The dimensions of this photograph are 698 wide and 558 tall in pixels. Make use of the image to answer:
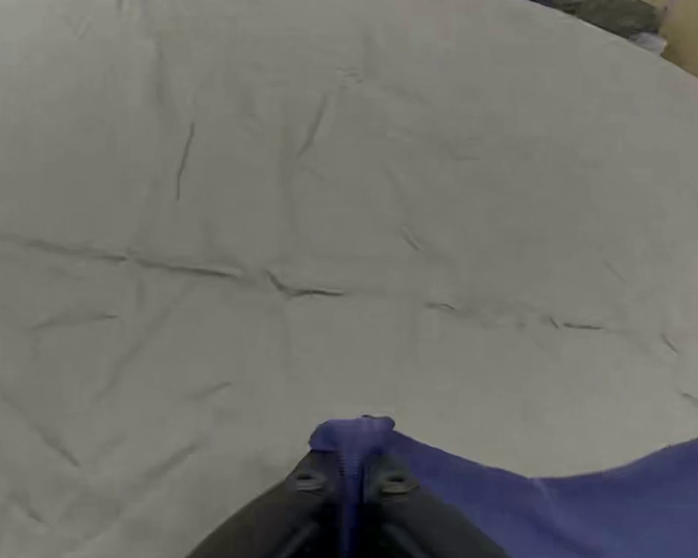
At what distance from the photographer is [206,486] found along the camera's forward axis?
17.5 cm

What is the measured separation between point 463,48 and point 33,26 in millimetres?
526

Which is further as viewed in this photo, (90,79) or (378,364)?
(90,79)

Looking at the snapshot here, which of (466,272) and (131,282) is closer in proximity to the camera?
(131,282)

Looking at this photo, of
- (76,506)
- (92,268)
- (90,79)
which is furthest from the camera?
(90,79)

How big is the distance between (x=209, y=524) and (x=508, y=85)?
0.485 metres

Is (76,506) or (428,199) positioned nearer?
(76,506)

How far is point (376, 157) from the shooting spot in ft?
1.035

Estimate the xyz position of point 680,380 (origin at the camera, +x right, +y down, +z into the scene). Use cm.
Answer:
(24.2, 7.7, 25.1)

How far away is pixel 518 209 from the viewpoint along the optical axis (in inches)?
12.30

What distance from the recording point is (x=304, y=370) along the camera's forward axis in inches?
8.46

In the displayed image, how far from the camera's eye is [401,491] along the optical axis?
0.081 metres

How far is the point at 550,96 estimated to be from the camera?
17.41 inches

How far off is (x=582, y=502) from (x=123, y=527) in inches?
8.86

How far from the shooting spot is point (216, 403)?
0.648 ft

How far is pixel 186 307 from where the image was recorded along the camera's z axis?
221 mm

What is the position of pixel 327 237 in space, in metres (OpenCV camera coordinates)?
(-0.013, -0.025, 0.264)

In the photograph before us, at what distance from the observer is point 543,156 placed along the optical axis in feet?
1.193

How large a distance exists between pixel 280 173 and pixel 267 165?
0.012 meters

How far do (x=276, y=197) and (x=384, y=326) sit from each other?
0.360 ft

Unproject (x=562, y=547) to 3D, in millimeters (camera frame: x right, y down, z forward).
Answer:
(95, 123, 157)

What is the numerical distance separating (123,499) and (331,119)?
296mm

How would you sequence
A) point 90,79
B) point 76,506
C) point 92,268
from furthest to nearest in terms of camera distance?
point 90,79 → point 92,268 → point 76,506
